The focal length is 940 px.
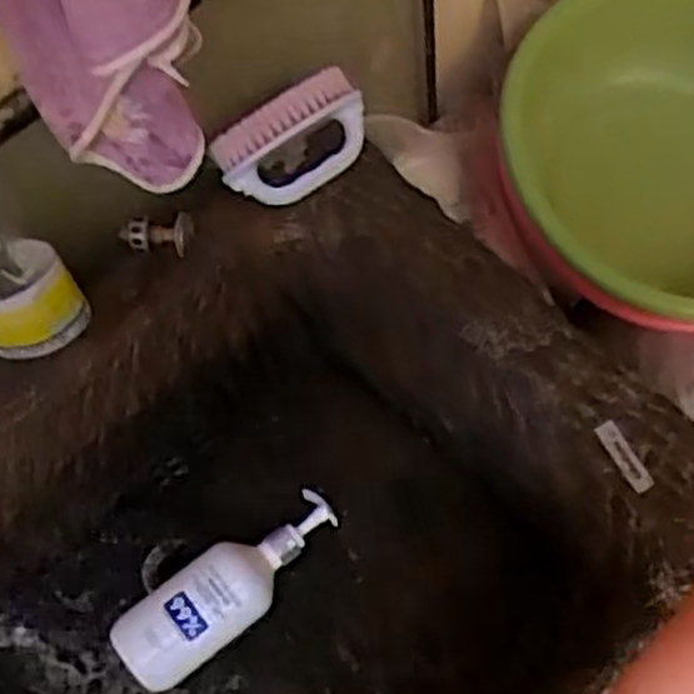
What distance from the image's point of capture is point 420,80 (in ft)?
3.219

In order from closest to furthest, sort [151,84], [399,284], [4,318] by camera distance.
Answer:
1. [151,84]
2. [4,318]
3. [399,284]

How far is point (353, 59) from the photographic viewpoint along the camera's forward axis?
0.903 meters

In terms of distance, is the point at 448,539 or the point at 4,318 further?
the point at 448,539

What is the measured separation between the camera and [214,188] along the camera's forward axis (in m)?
0.795

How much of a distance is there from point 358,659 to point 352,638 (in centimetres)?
1.9

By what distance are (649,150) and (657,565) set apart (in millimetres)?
616

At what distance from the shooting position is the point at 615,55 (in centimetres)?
102.6

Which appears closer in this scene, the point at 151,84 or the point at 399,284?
the point at 151,84

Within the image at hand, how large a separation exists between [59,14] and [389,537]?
523 mm

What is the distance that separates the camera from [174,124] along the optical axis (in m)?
0.630

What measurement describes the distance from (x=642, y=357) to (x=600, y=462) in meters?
0.383

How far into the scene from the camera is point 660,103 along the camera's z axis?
1.087 meters

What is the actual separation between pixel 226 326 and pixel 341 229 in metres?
0.133

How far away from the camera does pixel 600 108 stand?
1.061 metres

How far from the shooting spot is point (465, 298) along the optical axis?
2.537 ft

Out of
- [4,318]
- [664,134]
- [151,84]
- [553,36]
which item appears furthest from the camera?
[664,134]

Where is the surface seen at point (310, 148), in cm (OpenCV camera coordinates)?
(-3.0, -17.0, 82.4)

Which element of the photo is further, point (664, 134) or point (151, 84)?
point (664, 134)

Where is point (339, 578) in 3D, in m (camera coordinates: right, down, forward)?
(-0.007, 0.209, 0.842)

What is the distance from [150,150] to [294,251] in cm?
19.1

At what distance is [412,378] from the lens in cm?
85.0

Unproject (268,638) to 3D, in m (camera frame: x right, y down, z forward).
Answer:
(-0.069, 0.257, 0.820)
